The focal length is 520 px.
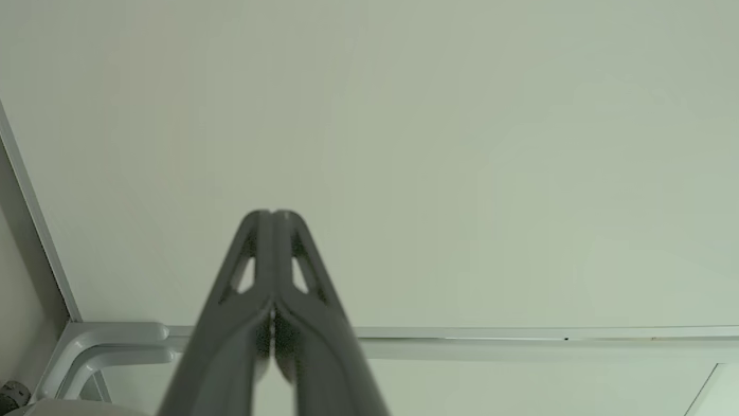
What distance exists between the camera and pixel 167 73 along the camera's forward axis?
629 mm

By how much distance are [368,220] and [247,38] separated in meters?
0.33

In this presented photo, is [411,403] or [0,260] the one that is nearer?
[0,260]

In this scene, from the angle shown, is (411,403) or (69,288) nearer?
(69,288)

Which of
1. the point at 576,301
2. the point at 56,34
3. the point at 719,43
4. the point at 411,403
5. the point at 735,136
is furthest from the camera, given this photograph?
the point at 411,403

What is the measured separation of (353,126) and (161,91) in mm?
260

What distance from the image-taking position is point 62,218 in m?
0.73

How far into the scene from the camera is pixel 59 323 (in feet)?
3.02

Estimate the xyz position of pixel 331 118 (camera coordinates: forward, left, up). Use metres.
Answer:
(0.694, 0.049, 0.121)

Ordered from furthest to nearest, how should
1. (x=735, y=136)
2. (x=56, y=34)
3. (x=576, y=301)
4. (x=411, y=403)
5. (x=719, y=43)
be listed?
(x=411, y=403), (x=576, y=301), (x=735, y=136), (x=719, y=43), (x=56, y=34)

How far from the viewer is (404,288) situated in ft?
2.89

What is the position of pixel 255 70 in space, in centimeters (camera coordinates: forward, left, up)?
(64.4, 14.3, 17.7)

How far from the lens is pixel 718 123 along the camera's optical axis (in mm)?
748

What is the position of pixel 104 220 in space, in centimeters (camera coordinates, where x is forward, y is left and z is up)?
(74.3, 40.8, -2.0)

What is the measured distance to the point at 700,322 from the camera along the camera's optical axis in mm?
975

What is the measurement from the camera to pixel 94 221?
0.74 m

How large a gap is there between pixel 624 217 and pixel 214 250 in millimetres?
607

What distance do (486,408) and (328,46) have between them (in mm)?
766

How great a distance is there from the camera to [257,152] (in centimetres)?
71.0

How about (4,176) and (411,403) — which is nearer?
(4,176)

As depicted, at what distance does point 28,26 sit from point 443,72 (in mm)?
527

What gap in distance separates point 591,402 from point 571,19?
0.74m

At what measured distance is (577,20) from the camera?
650 millimetres
